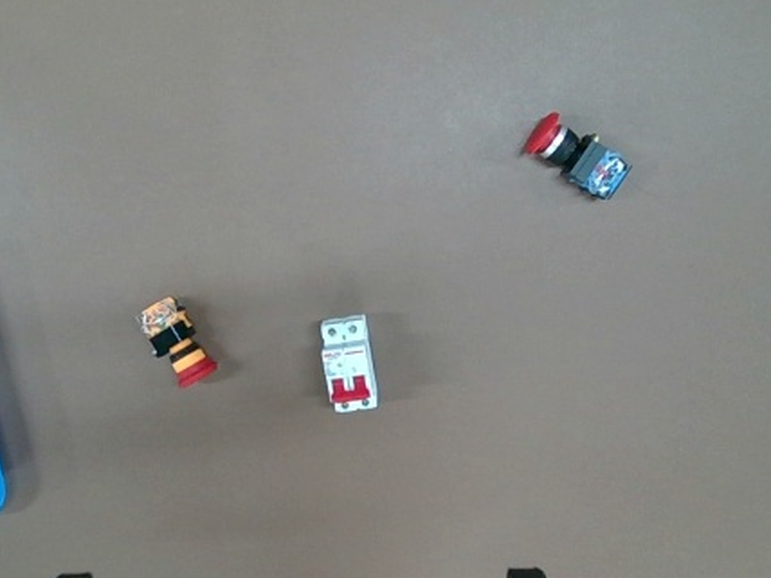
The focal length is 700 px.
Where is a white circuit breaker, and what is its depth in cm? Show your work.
Pixel: (346, 353)
Opposite edges: (341, 319), (355, 410)
Apparent size = sqrt((355 - 341)**2 + (410 - 319)**2) = 92 px
True size ~ 7.6 cm
Depth = focal length * true size / apparent size = 700 * 7.6 / 92 = 57.8 cm
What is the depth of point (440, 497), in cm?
64.7
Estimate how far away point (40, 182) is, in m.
0.614
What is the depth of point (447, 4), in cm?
56.3
